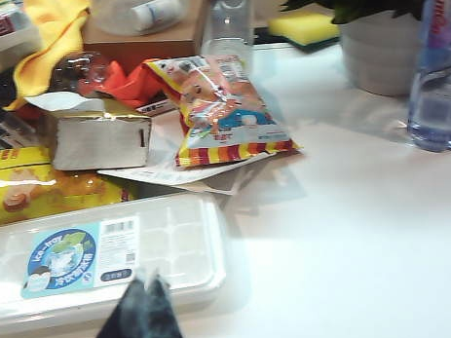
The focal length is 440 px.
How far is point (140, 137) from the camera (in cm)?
47.2
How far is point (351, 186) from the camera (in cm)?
45.8
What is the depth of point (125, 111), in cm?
47.1
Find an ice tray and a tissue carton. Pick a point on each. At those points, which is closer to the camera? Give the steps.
Ice tray: at (180, 226), depth ≈ 41.1 cm
Tissue carton: at (108, 136), depth ≈ 45.5 cm
Compare the depths: 41.1 < 45.5
Closer: ice tray
